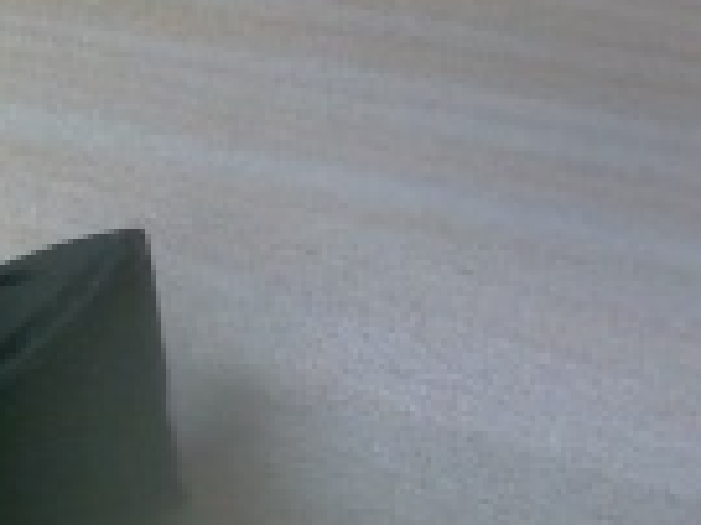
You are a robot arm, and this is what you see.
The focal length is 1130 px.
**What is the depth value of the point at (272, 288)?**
10.9 cm

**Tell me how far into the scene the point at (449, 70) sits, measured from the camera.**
11.5 cm

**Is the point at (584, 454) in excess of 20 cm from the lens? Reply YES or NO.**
NO

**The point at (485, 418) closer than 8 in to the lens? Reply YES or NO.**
YES

